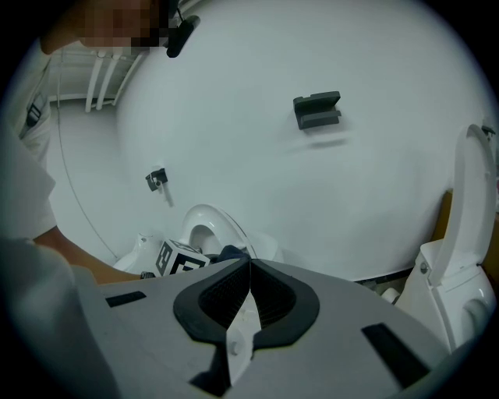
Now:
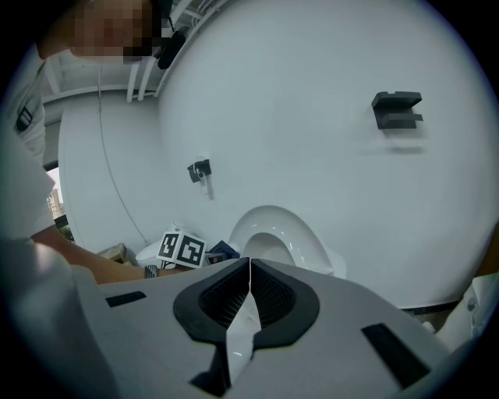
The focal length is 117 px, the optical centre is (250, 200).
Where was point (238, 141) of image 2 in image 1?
[188, 150]
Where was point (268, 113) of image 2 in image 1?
[210, 125]
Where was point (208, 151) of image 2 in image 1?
[163, 159]
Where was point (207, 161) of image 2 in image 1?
[162, 170]
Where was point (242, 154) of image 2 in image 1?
[192, 162]
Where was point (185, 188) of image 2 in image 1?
[144, 197]
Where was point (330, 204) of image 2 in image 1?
[265, 198]
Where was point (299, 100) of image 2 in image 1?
[234, 113]
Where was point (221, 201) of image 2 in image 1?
[179, 206]
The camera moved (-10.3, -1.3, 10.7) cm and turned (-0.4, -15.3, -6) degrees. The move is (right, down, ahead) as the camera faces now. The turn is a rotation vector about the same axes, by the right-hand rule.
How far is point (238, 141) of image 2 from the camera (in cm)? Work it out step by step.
In image 1: (188, 150)
Lens distortion: too large to triangulate
Depth ≈ 61.2 cm
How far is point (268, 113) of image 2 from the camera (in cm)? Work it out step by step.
In image 1: (210, 125)
Lens distortion: too large to triangulate
Depth ≈ 46.8 cm
